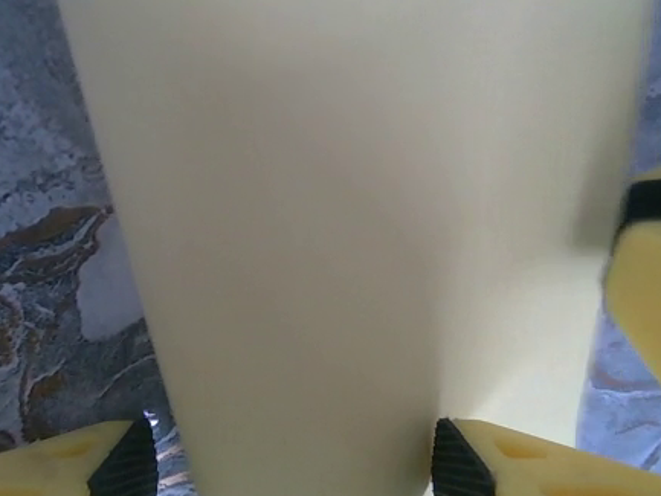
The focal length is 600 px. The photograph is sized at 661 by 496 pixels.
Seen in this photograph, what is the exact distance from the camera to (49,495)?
0.07m

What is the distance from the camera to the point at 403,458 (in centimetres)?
11.4

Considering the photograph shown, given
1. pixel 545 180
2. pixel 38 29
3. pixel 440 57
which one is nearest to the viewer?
pixel 38 29

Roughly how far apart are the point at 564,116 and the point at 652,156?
0.04 m

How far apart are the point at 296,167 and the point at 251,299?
2.1 cm

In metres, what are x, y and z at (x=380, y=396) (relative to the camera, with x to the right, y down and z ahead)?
(0.009, 0.026, 0.107)

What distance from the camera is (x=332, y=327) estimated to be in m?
0.10

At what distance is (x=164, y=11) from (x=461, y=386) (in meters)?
0.08

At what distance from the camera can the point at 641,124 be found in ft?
0.43

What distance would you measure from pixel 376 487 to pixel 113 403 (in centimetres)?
5.2

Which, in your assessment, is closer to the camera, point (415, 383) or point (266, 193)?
point (266, 193)

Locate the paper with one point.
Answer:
(354, 197)

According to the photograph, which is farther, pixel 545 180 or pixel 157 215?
pixel 545 180

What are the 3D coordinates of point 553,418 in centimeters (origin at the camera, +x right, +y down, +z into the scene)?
(5.0, 3.8, 13.9)

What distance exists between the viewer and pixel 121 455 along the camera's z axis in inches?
3.01

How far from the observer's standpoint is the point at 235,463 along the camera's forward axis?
3.96 inches

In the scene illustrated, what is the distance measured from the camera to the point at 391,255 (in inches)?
3.87

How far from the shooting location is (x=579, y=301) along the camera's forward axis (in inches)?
5.04
